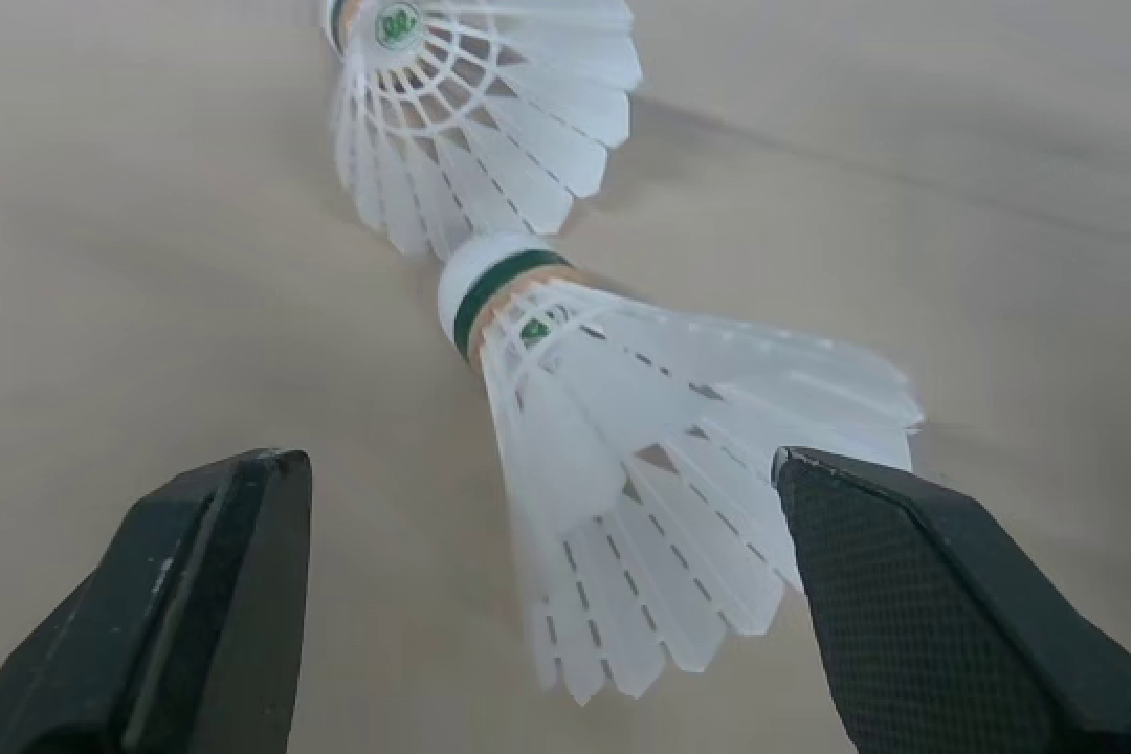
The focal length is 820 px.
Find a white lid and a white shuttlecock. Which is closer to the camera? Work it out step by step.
White lid: pixel (482, 250), depth ≈ 14.4 cm
White shuttlecock: pixel (491, 76), depth ≈ 17.3 cm
Comparison: 14.4 < 17.3
Closer to the camera: white lid
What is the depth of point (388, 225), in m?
0.172
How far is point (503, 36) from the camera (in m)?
0.172
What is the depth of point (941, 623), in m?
0.068
